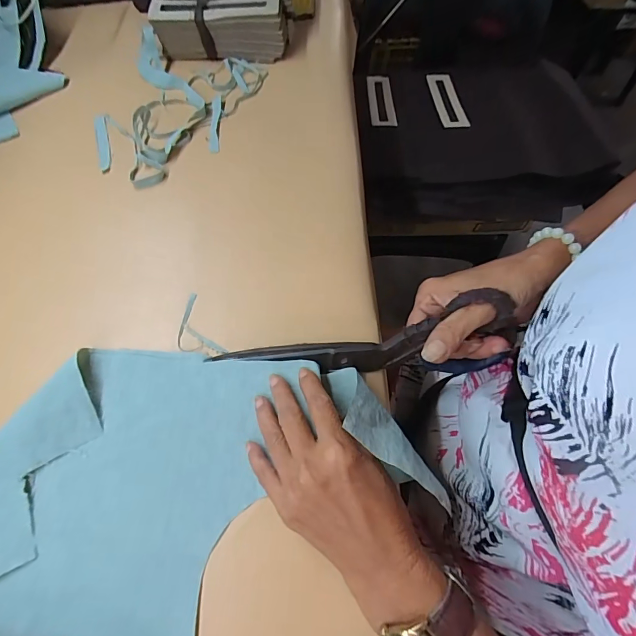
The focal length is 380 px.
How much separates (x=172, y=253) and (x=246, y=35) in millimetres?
308

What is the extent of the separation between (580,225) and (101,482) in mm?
394

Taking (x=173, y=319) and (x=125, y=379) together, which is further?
(x=173, y=319)

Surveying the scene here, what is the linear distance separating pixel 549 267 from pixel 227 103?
0.393m

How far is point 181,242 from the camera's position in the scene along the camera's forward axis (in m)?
0.559

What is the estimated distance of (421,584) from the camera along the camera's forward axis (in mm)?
215

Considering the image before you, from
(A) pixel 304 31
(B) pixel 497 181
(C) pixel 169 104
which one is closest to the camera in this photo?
(C) pixel 169 104

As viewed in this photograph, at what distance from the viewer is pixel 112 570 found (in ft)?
0.809

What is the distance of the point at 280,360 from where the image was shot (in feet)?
0.973

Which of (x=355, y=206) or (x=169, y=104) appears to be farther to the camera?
(x=355, y=206)

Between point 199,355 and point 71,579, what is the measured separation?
163mm

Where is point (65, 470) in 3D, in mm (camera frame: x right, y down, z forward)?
(-183, 109, 269)

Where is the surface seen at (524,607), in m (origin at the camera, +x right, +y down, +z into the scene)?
(0.170, 0.239, 0.335)

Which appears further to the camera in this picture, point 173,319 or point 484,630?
point 173,319

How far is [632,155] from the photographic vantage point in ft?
5.567

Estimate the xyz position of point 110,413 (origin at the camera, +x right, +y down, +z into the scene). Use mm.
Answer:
(-162, 73, 289)

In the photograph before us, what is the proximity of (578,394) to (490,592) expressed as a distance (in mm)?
256

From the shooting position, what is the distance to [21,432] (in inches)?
10.39

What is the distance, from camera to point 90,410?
0.928 feet

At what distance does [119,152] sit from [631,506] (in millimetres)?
536

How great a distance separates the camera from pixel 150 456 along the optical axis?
0.275 meters

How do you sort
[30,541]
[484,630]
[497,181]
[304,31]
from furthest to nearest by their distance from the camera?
[497,181], [304,31], [30,541], [484,630]

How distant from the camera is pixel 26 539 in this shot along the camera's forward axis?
25.1cm
